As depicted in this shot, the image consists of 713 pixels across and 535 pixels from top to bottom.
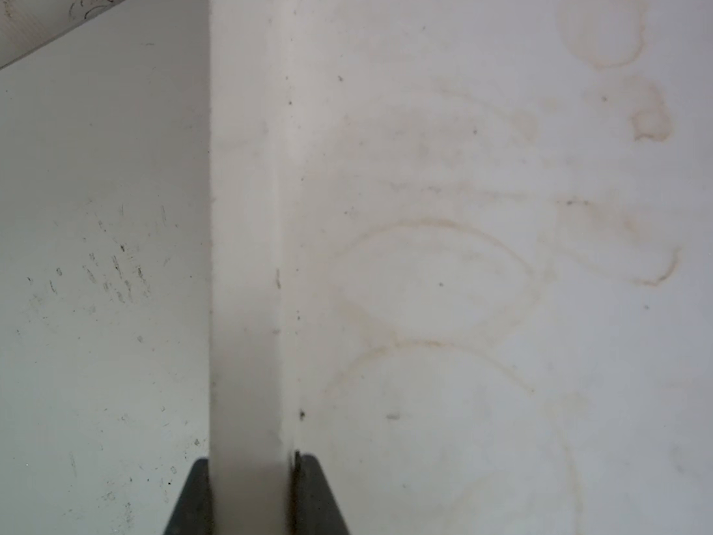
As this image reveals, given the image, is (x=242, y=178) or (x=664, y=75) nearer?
(x=242, y=178)

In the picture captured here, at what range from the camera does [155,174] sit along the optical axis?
37.1 cm

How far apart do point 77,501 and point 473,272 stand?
375 millimetres

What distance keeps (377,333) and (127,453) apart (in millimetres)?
318

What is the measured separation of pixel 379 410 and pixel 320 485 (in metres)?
0.04

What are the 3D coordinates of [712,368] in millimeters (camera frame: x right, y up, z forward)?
(85, -23, 134)

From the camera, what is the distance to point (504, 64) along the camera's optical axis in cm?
13.4

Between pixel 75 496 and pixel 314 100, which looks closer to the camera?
pixel 314 100

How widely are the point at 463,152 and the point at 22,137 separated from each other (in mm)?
438

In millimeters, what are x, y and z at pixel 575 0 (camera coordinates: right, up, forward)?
(62, 73, 139)

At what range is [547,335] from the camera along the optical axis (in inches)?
5.05

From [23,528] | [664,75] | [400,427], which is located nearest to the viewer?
[400,427]

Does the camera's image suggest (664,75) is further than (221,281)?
Yes

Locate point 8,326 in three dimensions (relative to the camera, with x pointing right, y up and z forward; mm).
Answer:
(-314, -52, 344)

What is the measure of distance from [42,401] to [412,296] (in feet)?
1.22

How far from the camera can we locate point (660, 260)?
0.440 feet

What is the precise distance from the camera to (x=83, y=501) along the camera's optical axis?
13.09 inches

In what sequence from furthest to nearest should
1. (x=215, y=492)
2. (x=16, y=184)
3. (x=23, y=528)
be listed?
1. (x=16, y=184)
2. (x=23, y=528)
3. (x=215, y=492)

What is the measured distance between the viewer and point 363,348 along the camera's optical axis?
0.12 metres

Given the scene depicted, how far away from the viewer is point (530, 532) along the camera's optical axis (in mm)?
123

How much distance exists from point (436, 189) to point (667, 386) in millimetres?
71

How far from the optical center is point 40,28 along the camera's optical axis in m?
0.38

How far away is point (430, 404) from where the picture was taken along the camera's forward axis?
12.2 cm
